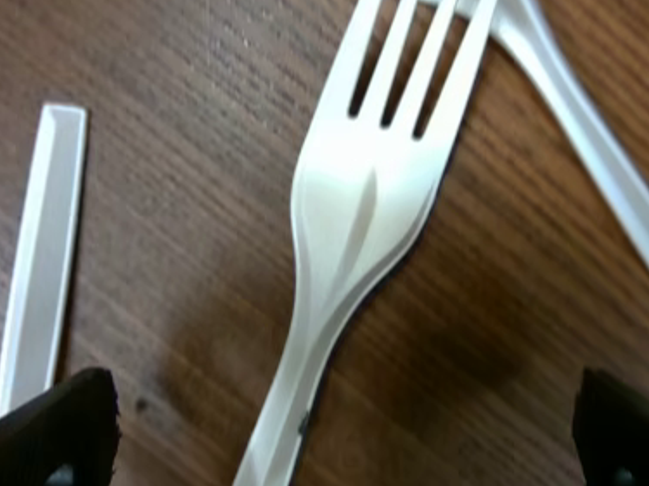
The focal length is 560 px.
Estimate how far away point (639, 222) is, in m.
0.109
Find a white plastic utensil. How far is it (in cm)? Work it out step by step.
Location: (369, 172)
Edge pixels: (291, 206), (408, 246)
Span in pixels = √((408 - 291)² + (246 - 206)²) = 124 px
Real span ≈ 2.4 cm
Distance from the camera = focal length · real span / span in pixels = 560 · 2.4 / 124 = 10.8 cm
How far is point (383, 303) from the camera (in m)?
0.111
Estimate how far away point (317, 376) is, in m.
0.111
